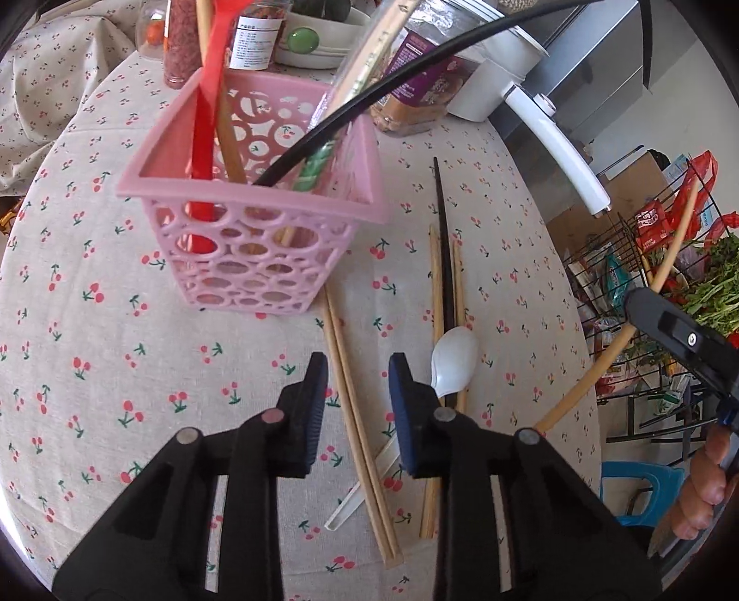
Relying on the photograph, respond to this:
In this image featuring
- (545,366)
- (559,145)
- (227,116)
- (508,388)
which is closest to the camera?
(227,116)

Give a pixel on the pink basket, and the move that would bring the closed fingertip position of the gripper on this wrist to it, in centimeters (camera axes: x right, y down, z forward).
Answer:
(258, 222), offset (-2.9, -5.5, -5.2)

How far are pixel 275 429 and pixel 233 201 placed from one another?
62 mm

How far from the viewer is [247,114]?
0.10 m

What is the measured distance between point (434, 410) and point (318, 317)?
97 mm

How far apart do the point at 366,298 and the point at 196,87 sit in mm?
149

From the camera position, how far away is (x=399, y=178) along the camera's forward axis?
0.781 ft

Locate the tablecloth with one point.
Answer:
(115, 370)

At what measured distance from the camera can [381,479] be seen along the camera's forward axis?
13.4 centimetres

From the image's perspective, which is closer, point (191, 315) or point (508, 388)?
point (191, 315)

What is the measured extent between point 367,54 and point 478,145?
0.32 metres

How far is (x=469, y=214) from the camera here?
25.9cm

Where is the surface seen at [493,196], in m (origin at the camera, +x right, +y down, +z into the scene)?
(0.160, -0.111, 0.293)

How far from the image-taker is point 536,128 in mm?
268

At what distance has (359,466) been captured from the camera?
131mm

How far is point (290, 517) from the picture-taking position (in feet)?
0.37

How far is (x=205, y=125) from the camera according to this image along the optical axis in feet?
0.28

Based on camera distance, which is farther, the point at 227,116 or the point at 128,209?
the point at 128,209

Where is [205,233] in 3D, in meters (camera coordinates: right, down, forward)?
(-0.047, -0.018, 0.079)
